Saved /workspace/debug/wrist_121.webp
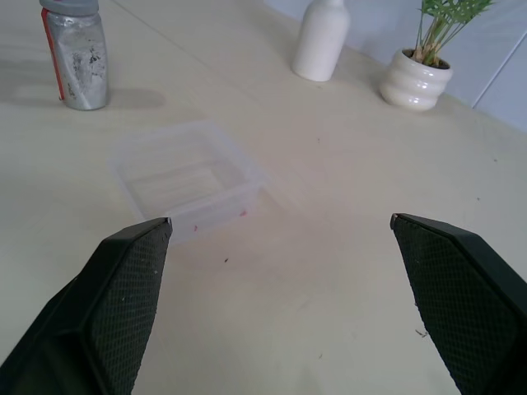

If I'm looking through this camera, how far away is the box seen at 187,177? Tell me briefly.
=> Roughly 31.9cm from the viewpoint.
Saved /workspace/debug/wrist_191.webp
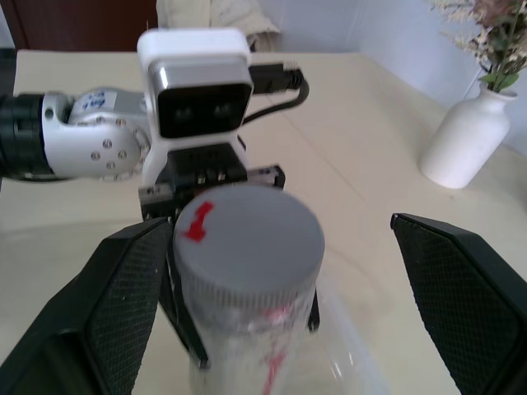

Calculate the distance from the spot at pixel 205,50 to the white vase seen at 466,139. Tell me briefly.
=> Close to 43.9cm.
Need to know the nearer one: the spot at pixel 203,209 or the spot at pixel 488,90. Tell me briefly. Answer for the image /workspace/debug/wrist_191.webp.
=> The spot at pixel 203,209, by the look of it.
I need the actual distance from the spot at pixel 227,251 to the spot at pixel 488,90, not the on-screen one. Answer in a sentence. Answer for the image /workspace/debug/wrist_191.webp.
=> I'd say 47.4cm.
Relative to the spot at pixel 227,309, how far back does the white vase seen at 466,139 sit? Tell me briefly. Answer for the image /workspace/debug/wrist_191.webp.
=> Around 35.3cm deeper.
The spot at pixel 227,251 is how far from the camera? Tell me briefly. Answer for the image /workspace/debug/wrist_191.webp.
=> Roughly 10.0cm.
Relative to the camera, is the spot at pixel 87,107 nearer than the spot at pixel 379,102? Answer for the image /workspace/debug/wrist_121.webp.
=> Yes
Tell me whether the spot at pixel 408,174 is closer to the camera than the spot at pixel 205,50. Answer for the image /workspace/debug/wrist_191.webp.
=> No
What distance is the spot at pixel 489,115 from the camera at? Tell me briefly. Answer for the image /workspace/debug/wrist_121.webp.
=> Around 62.6cm.
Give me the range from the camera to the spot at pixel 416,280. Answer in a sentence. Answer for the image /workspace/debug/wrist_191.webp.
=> It's roughly 9.0cm from the lens.
